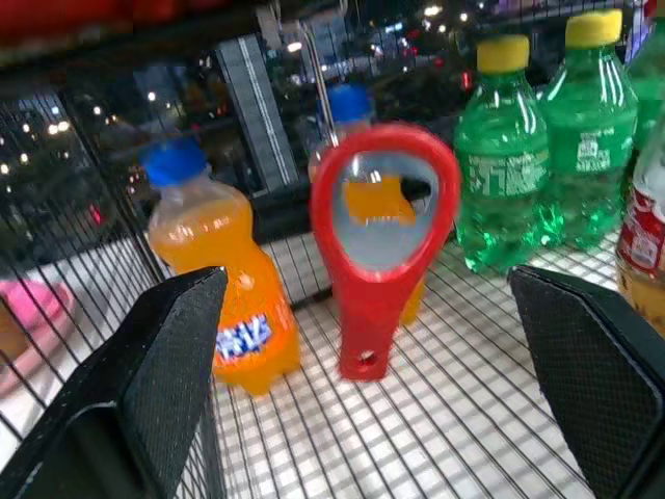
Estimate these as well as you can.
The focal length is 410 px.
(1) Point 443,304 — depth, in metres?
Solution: About 0.300m.
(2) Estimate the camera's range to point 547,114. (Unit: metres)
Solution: 0.280m or so.
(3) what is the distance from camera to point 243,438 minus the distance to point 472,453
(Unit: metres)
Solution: Close to 0.040m.
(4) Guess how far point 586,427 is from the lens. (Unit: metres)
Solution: 0.073m, roughly.
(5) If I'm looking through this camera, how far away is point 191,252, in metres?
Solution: Around 0.213m.
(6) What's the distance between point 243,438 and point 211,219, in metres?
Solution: Just about 0.129m.
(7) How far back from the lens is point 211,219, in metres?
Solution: The depth is 0.209m.
